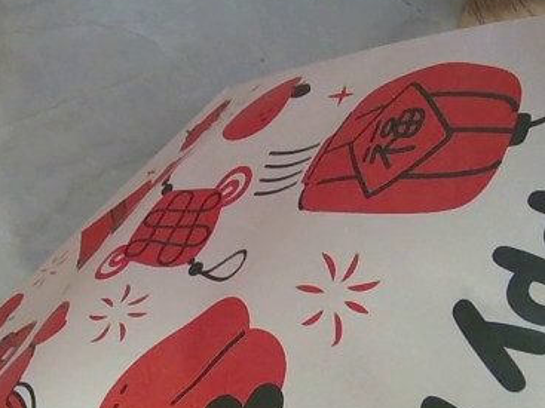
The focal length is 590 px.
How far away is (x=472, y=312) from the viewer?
113 millimetres

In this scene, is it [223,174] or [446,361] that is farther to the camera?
[223,174]

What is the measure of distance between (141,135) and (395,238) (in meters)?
0.237

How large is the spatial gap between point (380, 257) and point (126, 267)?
3.85 inches

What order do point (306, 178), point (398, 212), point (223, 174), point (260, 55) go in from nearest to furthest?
point (398, 212), point (306, 178), point (223, 174), point (260, 55)

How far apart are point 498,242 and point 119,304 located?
0.377ft

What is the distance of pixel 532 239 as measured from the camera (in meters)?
0.115

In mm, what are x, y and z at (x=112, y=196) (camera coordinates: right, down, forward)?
(-93, -4, 333)

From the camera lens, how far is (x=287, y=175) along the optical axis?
0.609ft

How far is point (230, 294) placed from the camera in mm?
157

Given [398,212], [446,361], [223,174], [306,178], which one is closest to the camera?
[446,361]

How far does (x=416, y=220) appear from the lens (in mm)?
134

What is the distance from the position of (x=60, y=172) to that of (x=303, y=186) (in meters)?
0.202

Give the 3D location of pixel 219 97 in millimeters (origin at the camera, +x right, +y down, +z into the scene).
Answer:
(-30, -59, 327)

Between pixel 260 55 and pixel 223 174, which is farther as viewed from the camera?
pixel 260 55

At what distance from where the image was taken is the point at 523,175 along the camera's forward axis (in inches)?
4.91

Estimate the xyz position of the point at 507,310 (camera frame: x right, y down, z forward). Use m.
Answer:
(0.043, 0.020, 0.110)

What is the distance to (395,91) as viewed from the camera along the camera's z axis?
6.93 inches

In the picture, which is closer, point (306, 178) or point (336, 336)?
point (336, 336)

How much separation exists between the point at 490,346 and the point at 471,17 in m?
0.300

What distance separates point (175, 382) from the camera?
0.471 feet

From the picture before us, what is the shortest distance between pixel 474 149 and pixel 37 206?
25.8 centimetres

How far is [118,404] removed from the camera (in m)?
0.147
